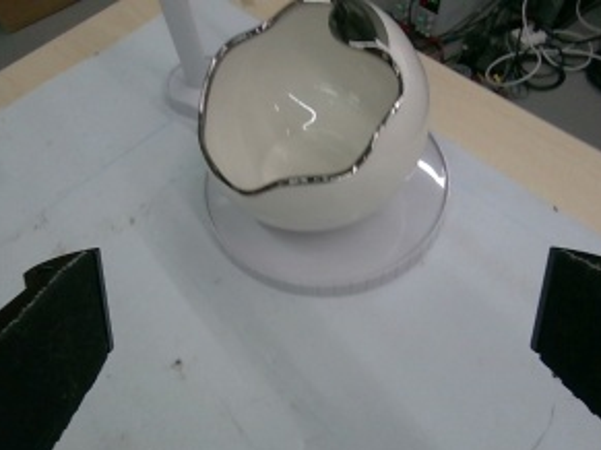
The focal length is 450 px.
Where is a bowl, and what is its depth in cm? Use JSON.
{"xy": [314, 129], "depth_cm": 32.1}
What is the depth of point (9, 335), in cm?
6.3
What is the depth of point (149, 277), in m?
0.303
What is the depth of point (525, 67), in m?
1.222
